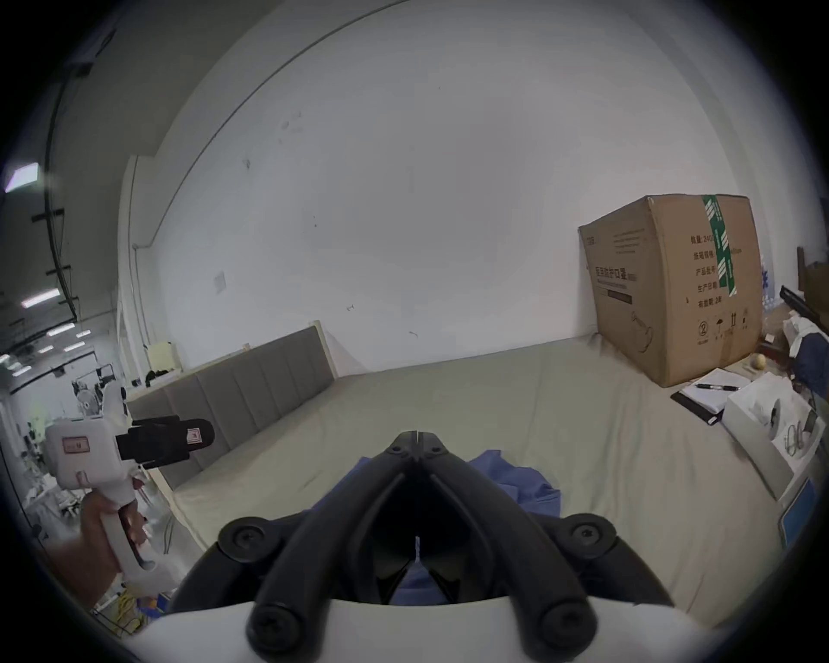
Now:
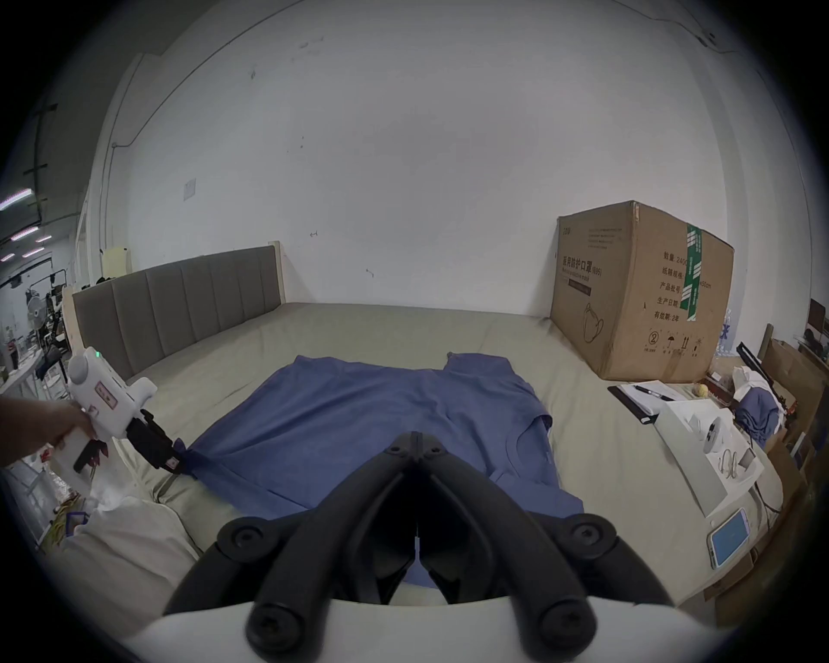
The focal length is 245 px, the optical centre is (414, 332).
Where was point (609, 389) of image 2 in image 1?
[672, 396]
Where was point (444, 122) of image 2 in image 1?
[441, 168]
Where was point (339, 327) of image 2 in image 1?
[396, 396]
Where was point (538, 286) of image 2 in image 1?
[579, 303]
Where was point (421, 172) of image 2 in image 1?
[435, 224]
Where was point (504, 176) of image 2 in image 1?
[515, 205]
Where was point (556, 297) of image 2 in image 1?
[599, 310]
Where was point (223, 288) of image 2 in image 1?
[274, 376]
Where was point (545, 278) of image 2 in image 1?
[583, 293]
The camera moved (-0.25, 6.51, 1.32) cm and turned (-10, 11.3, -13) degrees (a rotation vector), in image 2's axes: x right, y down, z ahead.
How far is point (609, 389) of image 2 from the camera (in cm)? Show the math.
In image 1: (672, 396)
Lens distortion: too large to triangulate
Depth by eye ≈ 50.5 cm
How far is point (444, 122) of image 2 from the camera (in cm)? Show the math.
In image 1: (441, 168)
Lens distortion: too large to triangulate
Depth by eye ≈ 89.6 cm
